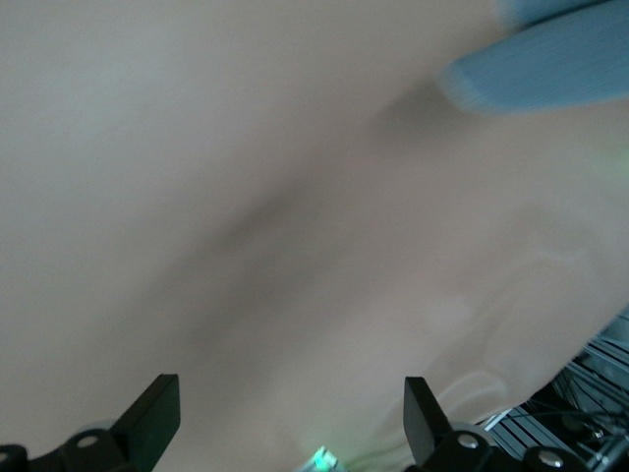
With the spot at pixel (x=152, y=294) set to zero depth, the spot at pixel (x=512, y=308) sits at 22.1 centimeters.
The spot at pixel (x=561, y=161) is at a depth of 61.9 centimeters.
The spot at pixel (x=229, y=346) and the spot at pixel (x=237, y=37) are 37.8 centimeters apart.
